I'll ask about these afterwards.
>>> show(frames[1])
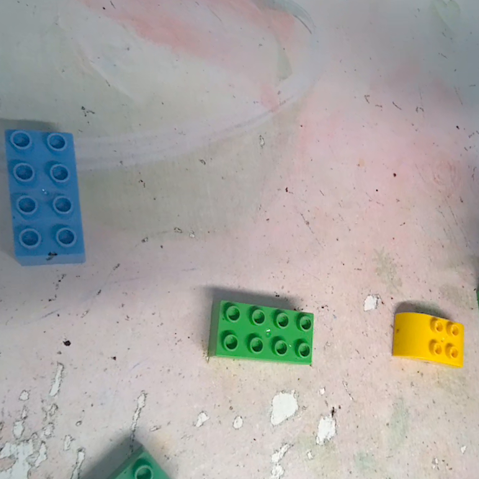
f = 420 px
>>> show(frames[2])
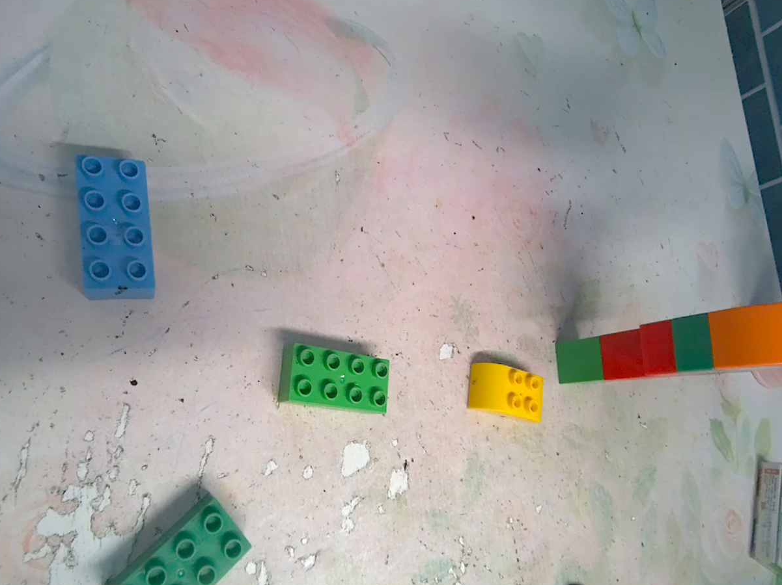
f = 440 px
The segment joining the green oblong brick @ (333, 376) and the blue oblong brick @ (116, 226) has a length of 0.134 metres.
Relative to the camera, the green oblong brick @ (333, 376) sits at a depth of 0.254 metres.
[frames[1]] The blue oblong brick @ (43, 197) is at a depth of 0.216 metres.
